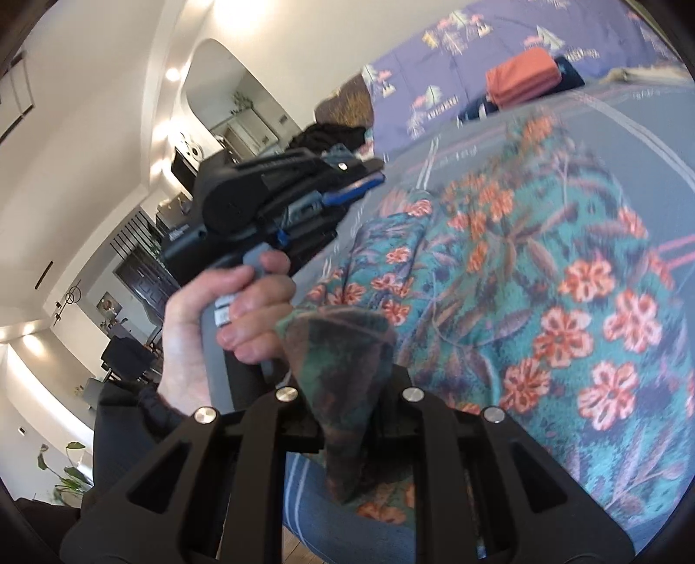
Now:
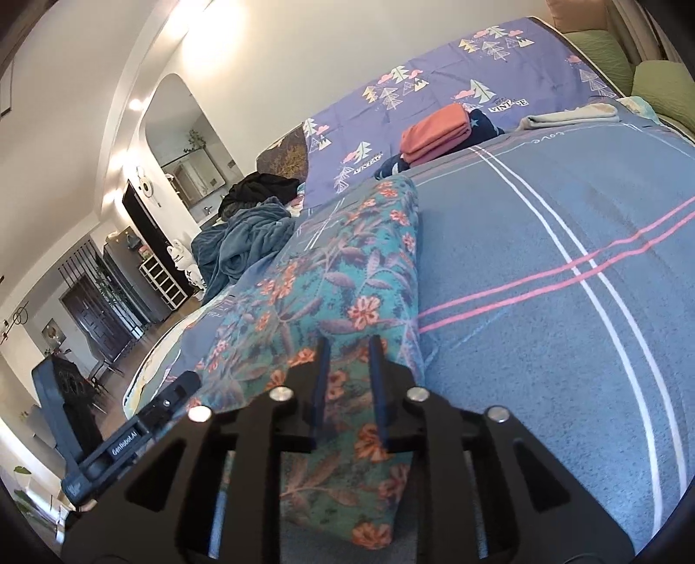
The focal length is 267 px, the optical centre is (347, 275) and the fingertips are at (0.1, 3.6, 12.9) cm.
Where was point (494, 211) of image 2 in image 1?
[642, 163]
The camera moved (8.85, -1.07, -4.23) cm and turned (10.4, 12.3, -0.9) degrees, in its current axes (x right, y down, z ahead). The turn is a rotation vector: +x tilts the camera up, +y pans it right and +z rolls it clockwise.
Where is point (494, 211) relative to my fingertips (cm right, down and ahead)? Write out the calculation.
Match in image 1: (642, 163)
Lens distortion: too large to triangulate
Estimated depth: about 19.5 cm
Right of the camera: about 12.4 cm
Down from the camera: about -5.3 cm
Offset = (right, down, depth) - fingertips = (12.4, -5.3, 19.5) - (0.1, 3.6, 12.9) = (12.3, -8.9, 6.6) cm
Between the fingers? no
